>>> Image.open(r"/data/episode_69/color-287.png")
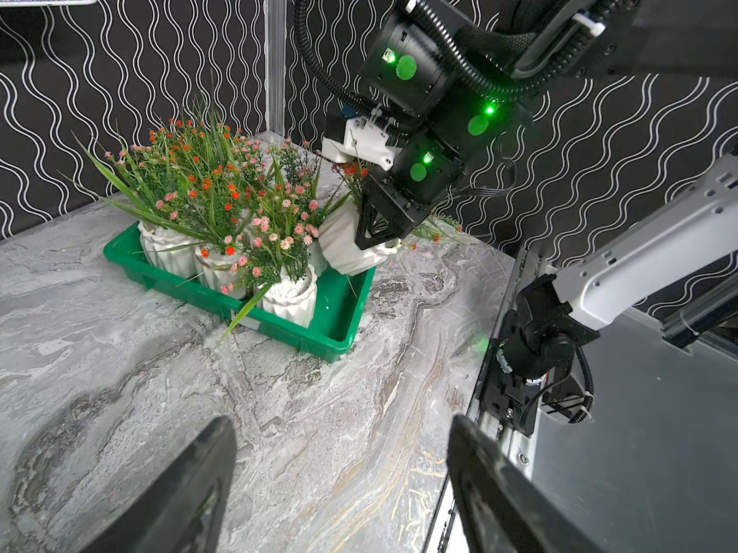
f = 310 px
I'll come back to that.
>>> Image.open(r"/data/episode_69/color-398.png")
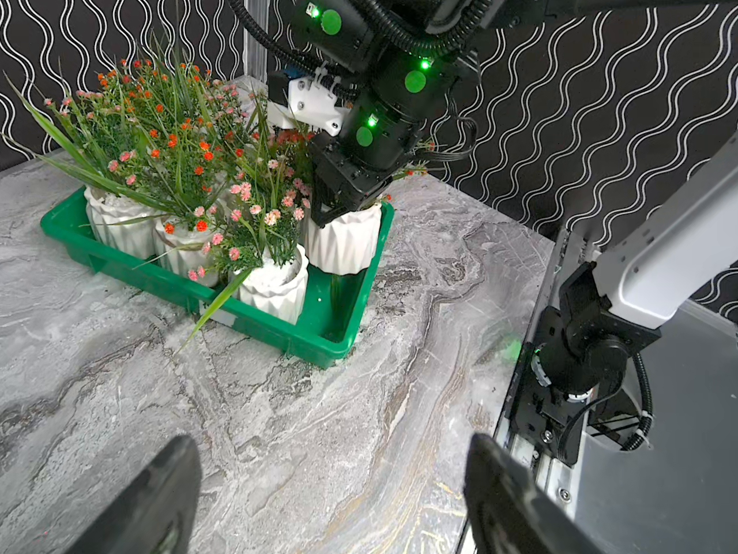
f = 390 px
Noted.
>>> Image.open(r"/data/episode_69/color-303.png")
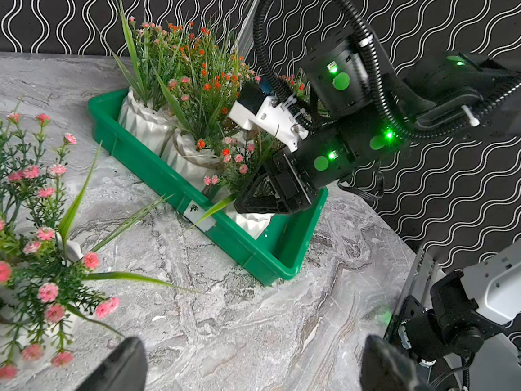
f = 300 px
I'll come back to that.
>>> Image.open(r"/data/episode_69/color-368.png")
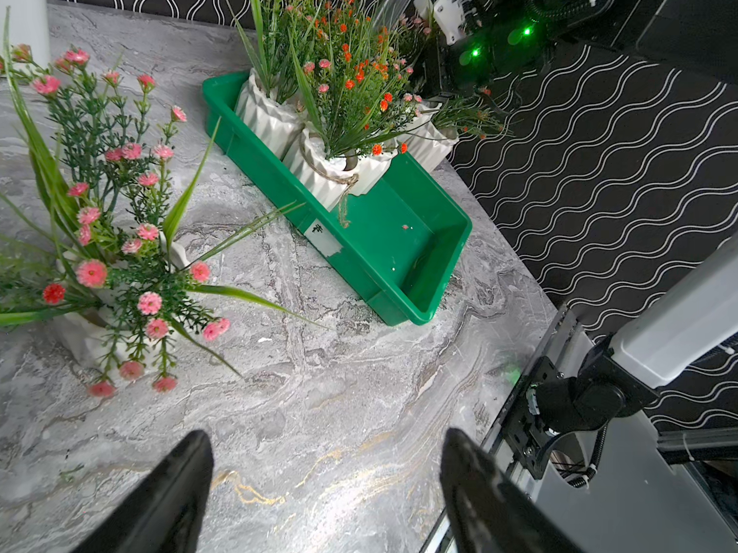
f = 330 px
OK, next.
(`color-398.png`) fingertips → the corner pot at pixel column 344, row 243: 0.33 m
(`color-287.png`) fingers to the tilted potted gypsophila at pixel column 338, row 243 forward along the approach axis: 0.29 m
